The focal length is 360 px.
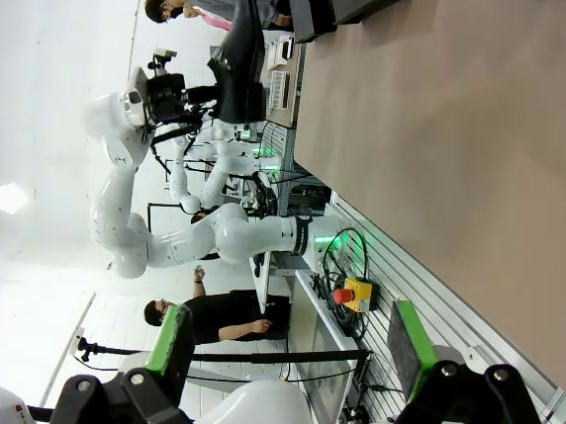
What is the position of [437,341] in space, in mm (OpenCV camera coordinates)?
(294, 245, 605)

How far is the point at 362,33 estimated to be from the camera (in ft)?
2.28

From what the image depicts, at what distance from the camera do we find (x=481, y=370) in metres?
0.47

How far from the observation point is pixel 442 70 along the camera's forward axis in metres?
0.43

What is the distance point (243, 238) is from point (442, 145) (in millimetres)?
697

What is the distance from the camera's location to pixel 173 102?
2.190 feet

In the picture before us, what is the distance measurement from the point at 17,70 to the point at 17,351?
3945 mm

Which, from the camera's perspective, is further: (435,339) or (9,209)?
(9,209)

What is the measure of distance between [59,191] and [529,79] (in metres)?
5.48

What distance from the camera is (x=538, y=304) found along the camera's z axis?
26.6 cm

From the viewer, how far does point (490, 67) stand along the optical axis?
339 mm

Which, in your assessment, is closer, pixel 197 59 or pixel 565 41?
pixel 565 41

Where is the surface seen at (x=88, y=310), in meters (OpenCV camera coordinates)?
(-2.004, 1.021, 3.223)

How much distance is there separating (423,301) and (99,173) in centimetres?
496.5

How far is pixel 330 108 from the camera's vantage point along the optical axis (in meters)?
0.90

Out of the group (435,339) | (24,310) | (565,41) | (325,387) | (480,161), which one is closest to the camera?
(565,41)

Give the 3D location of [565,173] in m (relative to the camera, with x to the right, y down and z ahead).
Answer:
(0.250, -0.034, 0.246)

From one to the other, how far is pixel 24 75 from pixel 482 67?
18.658ft

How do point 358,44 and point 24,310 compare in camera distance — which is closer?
point 358,44

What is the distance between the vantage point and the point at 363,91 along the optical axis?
2.282 feet

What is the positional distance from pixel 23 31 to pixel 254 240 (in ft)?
17.72

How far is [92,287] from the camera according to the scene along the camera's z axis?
362.3 cm

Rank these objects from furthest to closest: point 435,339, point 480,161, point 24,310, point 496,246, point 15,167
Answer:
point 15,167 → point 24,310 → point 435,339 → point 480,161 → point 496,246
